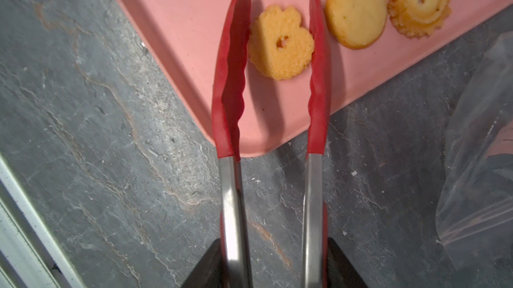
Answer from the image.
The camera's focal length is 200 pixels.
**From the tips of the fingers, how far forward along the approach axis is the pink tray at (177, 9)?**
Around 0.082 m forward.

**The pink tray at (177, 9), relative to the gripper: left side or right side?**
That's left.

